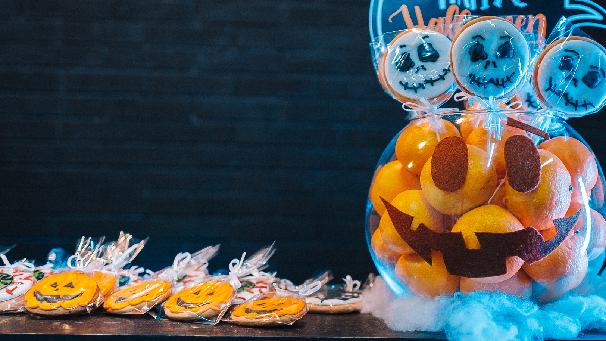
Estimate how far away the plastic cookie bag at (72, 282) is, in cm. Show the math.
Edges: (28, 311), (103, 238)
Physical size: about 11.1 cm
Apparent size = sqrt((103 - 28)^2 + (311 - 238)^2) = 105 px
Focal length: about 640 px
Distance from the camera = focal length * physical size / apparent size = 640 * 11.1 / 105 = 67.7 cm
